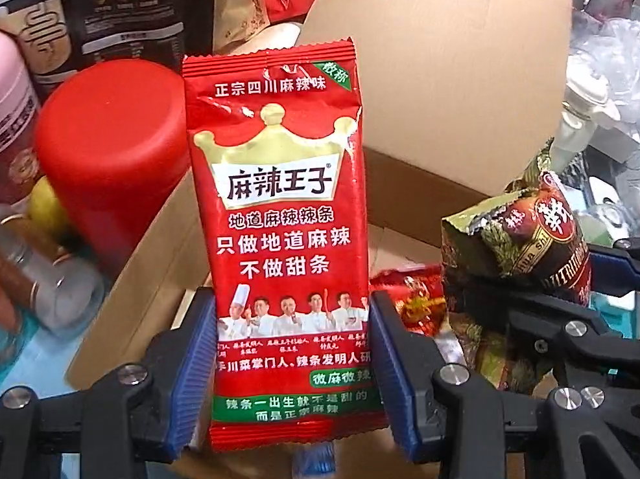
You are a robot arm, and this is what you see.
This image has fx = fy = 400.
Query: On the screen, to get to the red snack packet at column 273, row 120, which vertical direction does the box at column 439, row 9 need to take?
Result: down
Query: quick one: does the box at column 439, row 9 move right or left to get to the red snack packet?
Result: left
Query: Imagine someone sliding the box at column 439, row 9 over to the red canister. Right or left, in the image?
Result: left
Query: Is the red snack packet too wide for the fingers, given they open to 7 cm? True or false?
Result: False.
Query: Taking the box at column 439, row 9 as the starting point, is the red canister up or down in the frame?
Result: down
